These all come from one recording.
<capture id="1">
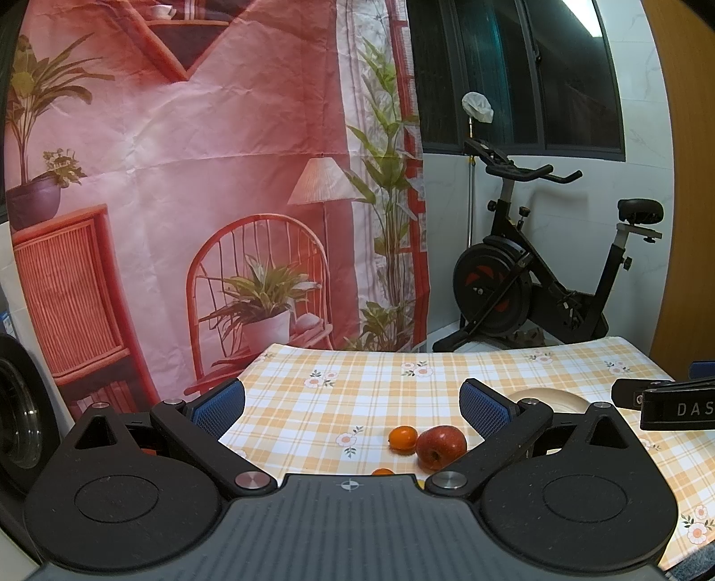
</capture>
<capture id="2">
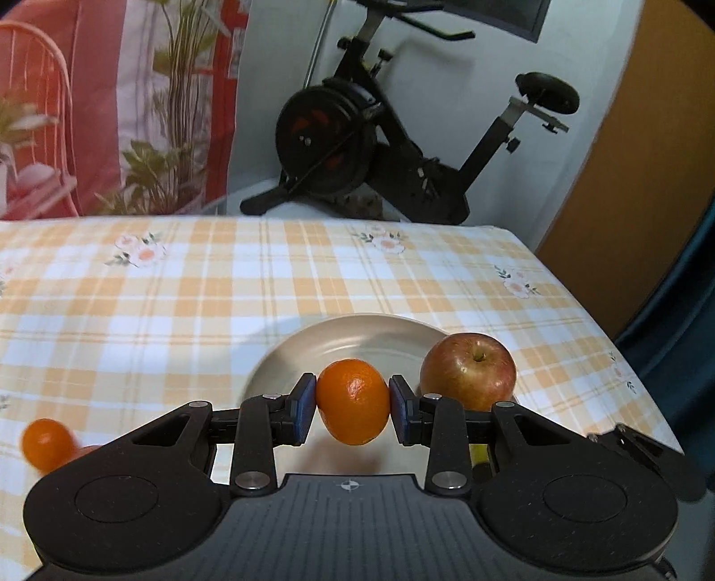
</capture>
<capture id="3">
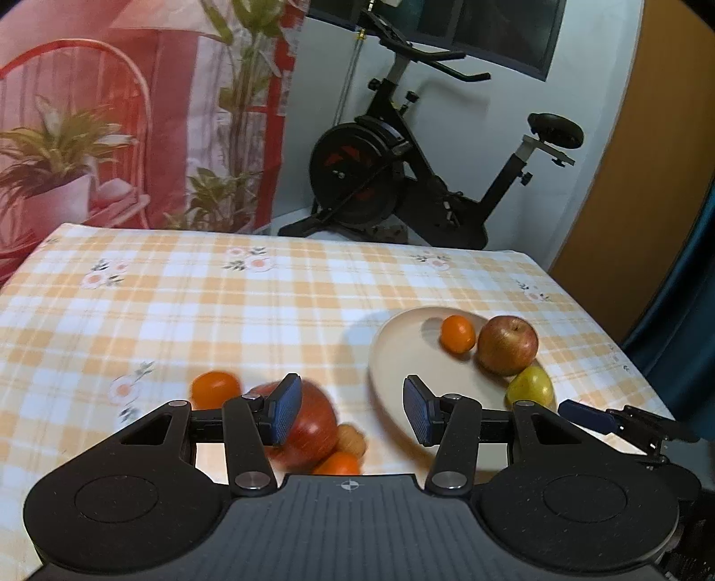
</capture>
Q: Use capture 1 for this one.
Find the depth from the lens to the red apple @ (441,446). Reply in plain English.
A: About 37.6 cm from the camera.
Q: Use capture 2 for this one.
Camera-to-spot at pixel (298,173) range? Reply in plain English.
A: The depth is 131.1 cm.
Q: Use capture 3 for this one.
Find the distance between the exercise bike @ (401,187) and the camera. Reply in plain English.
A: 127.7 cm, roughly.
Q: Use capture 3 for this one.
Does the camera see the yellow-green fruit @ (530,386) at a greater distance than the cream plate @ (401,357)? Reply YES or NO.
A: NO.
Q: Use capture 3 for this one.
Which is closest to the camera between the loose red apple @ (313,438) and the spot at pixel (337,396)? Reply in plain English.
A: That would be the loose red apple @ (313,438).
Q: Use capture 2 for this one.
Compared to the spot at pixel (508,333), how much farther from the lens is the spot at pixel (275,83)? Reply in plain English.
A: About 86.1 cm.
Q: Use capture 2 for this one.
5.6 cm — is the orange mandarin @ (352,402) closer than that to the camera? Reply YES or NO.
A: NO.
